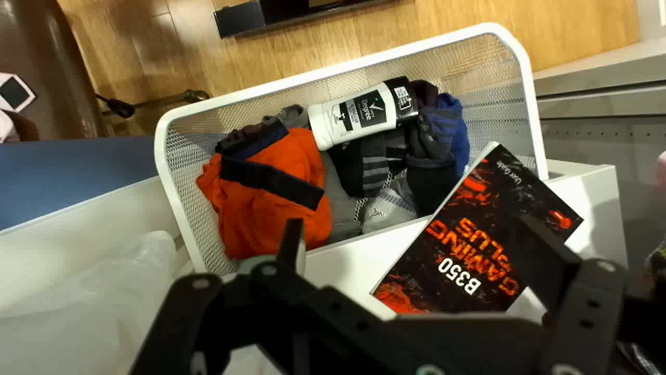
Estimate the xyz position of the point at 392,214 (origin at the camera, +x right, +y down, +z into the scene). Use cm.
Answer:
(8.3, 3.6, 55.6)

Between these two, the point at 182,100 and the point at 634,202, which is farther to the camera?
the point at 182,100

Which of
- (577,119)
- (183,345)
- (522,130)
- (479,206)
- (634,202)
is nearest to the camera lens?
(183,345)

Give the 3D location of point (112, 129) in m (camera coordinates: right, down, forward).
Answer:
(-0.747, -0.203, 1.279)

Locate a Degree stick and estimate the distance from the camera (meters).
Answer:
(359, 114), 0.513 meters

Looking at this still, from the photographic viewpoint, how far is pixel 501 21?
4.239 feet

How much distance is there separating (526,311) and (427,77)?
1.125 ft

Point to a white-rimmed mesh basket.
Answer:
[333, 69]

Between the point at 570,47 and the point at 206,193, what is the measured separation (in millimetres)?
1359

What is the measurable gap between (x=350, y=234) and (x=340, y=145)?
0.130 meters

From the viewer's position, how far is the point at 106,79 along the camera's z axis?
1.257 meters

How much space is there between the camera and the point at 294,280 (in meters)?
0.111

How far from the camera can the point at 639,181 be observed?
672 mm

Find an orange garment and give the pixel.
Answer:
(276, 208)

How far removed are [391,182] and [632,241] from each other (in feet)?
1.701

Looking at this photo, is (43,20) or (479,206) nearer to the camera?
(479,206)

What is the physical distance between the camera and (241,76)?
4.162 feet

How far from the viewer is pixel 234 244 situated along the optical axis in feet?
1.624

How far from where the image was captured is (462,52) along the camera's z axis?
19.72 inches

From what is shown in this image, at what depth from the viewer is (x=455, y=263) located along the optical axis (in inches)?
16.43
